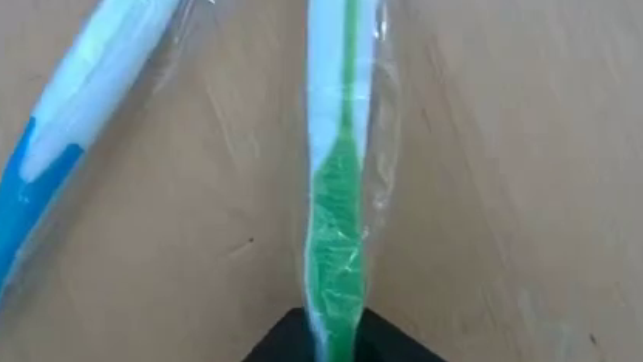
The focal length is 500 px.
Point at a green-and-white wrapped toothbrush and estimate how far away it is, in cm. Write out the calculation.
Position in the image: (334, 223)
Edge pixels: (305, 237), (364, 238)
Span in the image = √((364 − 305)² + (238 − 237)²) = 59 px
True span ≈ 1.1 cm
Distance = focal length × true span ÷ span in the image = 500 × 1.1 ÷ 59 = 9.3 cm
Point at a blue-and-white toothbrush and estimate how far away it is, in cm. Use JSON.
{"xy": [16, 223], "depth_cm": 9.7}
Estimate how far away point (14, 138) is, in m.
0.098
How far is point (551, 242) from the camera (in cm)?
9.4
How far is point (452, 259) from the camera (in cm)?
9.6
